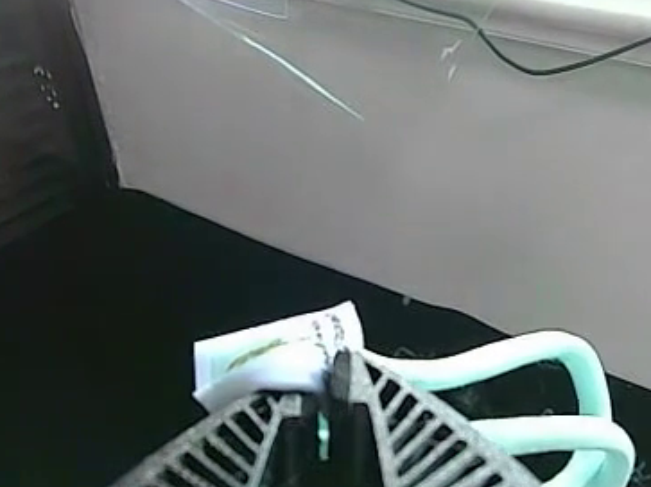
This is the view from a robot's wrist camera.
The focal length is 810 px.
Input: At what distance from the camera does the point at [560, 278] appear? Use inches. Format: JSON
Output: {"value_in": 20.9}
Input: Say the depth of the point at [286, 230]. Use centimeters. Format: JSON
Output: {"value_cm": 66.0}
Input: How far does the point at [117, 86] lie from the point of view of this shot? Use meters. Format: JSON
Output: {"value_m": 0.677}
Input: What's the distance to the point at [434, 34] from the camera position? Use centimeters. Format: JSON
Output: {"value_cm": 47.0}
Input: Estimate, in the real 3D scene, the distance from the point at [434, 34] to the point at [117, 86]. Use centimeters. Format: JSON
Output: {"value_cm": 31.2}
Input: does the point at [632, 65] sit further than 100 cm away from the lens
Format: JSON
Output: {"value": false}
